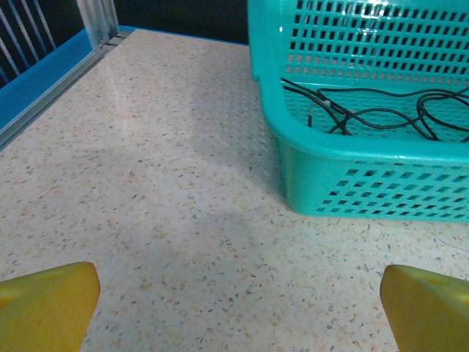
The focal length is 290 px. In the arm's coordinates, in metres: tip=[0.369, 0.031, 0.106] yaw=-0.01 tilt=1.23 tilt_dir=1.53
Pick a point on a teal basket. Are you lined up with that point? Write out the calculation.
Teal basket: at (398, 47)
Going straight down, the gripper lands at: (223, 349)
Gap right in the picture ≈ 0.186 m
Gap up in the picture ≈ 0.298 m
Picture right, in the arm's axes = (cos(yaw), sin(yaw)) = (cos(-0.01), sin(-0.01)) = (1.000, -0.010)
Picture up, in the arm's axes = (-sin(yaw), cos(yaw)) = (0.010, 1.000)
Move = gap right × picture right + gap up × picture up = 0.186 × (1.000, -0.010) + 0.298 × (0.010, 1.000) = (0.189, 0.296) m
Goal = tip + move = (0.369, 0.031) + (0.189, 0.296) = (0.558, 0.327) m
Length of the move = √(0.189² + 0.296²) = 0.351 m
Lined up (within 0.02 m)? 0.351 ≥ 0.02, so no
